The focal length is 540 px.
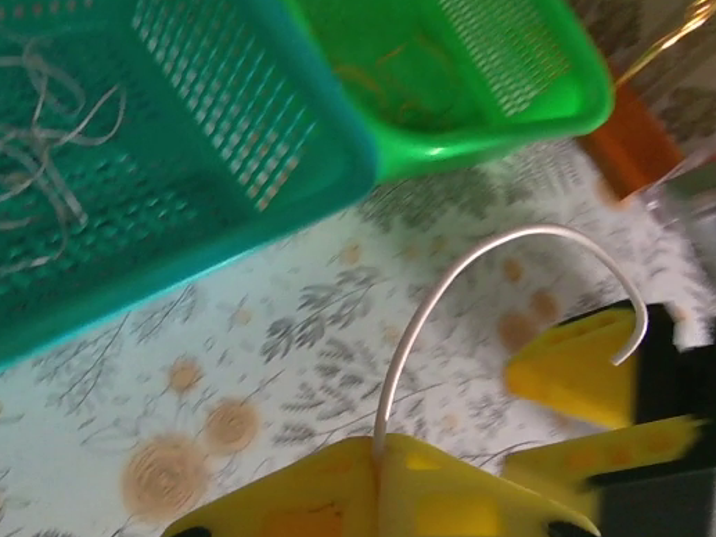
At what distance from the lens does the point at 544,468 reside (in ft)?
0.558

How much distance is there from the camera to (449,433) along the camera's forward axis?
347 mm

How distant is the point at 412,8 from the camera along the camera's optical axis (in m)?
0.523

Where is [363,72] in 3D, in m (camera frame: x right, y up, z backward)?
(0.005, 0.166, -0.457)

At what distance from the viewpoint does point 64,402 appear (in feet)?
0.894

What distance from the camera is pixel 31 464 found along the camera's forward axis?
25.6 centimetres

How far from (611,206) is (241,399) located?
401mm

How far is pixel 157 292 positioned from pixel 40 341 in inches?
1.65

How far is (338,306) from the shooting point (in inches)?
14.03

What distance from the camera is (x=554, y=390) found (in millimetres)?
241

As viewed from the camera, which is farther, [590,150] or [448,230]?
[590,150]

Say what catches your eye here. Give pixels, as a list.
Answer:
- whitish cable (456,271)

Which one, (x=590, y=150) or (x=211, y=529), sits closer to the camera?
(x=211, y=529)

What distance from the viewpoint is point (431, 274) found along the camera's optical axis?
397 millimetres

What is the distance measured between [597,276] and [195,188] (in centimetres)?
34.0

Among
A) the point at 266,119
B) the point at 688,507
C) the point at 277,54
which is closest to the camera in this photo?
the point at 688,507

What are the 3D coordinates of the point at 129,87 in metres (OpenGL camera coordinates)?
(-0.153, 0.121, -0.361)

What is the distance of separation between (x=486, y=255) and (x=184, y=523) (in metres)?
0.383
